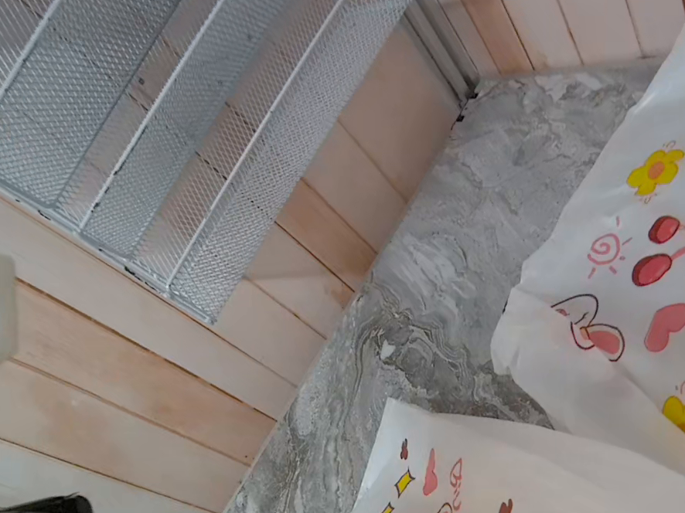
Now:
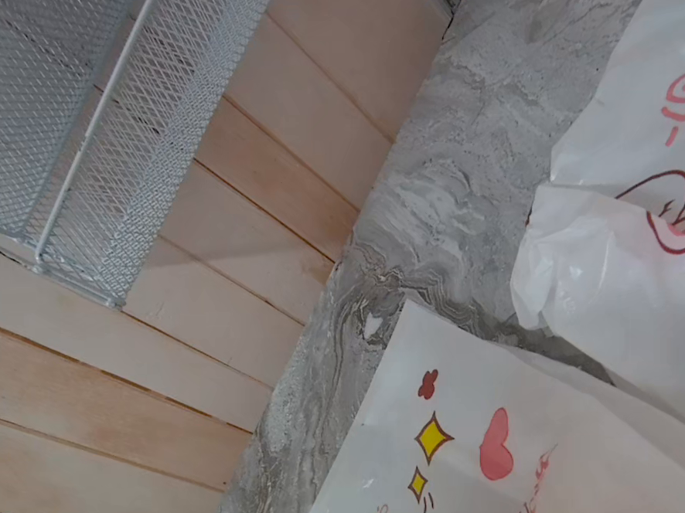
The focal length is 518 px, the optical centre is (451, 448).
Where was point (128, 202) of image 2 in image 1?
[222, 247]
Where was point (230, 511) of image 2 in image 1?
[262, 478]
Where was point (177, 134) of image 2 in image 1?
[260, 201]
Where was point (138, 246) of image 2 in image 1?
[226, 279]
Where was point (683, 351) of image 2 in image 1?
[582, 402]
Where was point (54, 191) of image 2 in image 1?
[165, 231]
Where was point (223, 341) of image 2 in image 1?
[259, 344]
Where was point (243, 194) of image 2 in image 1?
[289, 233]
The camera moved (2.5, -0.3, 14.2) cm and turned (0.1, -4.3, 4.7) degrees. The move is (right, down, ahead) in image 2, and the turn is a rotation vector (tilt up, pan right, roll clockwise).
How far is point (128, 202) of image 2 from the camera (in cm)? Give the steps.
Same point in image 1: (222, 247)
Lens distortion: small, but non-square pixels can throw off triangulation
Depth by eye ≈ 32.6 cm
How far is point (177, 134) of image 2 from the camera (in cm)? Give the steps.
Same point in image 1: (260, 201)
Lens distortion: small, but non-square pixels can throw off triangulation
Depth by eye ≈ 33.2 cm
